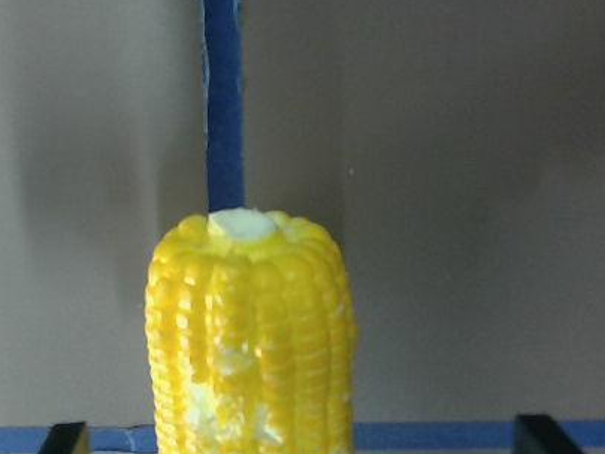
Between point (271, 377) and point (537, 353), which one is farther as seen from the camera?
point (537, 353)

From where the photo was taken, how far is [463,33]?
0.586ft

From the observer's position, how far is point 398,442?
22.1cm

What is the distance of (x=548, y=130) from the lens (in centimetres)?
18.9

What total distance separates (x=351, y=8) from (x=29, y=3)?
8.2 centimetres

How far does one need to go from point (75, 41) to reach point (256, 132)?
53 mm

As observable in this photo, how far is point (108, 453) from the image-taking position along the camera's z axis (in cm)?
21.7

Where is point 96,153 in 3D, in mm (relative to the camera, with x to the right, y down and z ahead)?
(-56, -20, 183)

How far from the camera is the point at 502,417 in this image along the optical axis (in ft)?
0.72

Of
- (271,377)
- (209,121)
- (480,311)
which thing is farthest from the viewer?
(480,311)

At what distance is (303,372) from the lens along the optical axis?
0.510 ft

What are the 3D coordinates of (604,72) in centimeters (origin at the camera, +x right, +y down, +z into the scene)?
(7.8, -4.0, 18.4)

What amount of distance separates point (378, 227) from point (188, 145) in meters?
0.06

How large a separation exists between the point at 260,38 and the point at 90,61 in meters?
0.04

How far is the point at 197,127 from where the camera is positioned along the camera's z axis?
0.599 feet

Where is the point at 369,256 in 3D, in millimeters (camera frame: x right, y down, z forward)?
(19, 8, 199)

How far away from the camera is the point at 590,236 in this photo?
0.20m

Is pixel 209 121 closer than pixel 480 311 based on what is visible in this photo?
Yes

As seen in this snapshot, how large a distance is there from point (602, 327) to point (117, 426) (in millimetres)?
148

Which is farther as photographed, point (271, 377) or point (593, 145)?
point (593, 145)

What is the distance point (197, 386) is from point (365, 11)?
3.95 inches

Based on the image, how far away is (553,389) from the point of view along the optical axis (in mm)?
217

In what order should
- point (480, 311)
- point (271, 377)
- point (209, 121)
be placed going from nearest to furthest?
point (271, 377)
point (209, 121)
point (480, 311)
